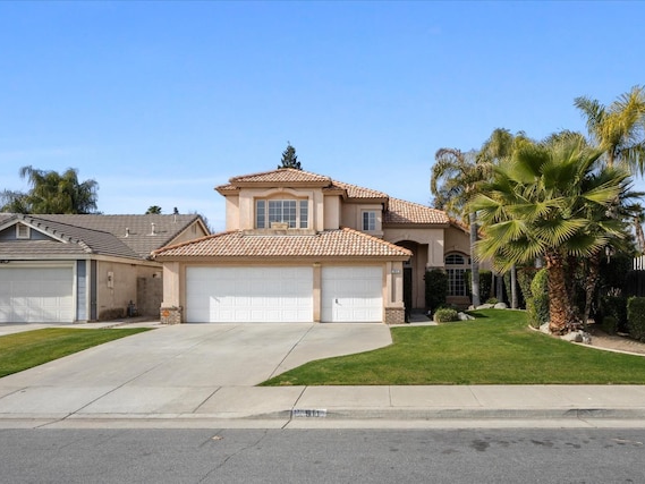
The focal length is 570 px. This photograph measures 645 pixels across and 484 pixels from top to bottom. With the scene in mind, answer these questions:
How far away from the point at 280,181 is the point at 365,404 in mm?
15207

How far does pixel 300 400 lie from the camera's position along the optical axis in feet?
31.4

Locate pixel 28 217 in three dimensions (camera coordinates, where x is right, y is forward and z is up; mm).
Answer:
(-12382, 24390, 1051)

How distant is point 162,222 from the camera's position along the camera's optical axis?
105ft

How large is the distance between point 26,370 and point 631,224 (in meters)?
15.9

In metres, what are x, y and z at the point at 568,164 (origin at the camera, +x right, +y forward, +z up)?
(6.05, 13.93, 1.89)

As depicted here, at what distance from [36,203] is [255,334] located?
120 ft

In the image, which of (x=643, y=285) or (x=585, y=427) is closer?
(x=585, y=427)

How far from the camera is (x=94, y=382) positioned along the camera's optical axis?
11764mm

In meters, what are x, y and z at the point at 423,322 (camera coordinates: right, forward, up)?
(3.76, 21.22, -3.00)

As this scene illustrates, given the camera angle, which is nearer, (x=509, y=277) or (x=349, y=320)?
(x=349, y=320)

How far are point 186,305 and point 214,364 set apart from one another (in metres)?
8.70

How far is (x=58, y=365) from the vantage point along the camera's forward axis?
44.2 feet

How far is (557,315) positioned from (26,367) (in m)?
13.1

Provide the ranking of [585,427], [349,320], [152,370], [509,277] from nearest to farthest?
[585,427] < [152,370] < [349,320] < [509,277]

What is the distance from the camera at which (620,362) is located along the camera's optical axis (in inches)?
468

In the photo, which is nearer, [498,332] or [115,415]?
[115,415]

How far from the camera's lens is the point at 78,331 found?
1927 centimetres

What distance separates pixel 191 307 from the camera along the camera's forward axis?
70.6 feet

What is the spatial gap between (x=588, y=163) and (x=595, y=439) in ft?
28.7

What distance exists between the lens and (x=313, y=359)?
13.4 meters

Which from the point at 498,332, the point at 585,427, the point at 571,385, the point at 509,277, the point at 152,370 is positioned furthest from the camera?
the point at 509,277

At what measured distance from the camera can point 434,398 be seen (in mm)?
9502
